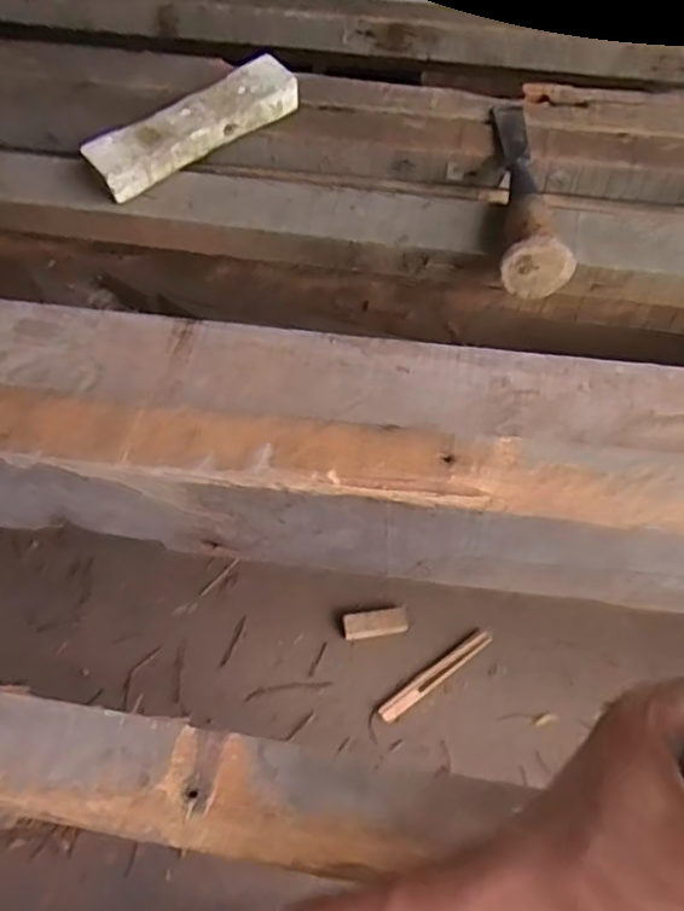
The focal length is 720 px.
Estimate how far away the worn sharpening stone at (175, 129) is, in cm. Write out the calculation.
Opposite edges: (98, 175), (296, 76)
Actual size ≈ 19.1 cm
Size in pixels = √((296 - 98)² + (175 - 76)²) = 221 px
Depth = focal length · actual size / size in pixels = 720 · 19.1 / 221 = 62.2 cm
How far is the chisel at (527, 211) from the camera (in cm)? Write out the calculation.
Opposite edges: (520, 105), (531, 301)
Actual size ≈ 15.9 cm
Size in pixels = √((531 - 520)² + (301 - 105)²) = 196 px
Depth = focal length · actual size / size in pixels = 720 · 15.9 / 196 = 58.4 cm
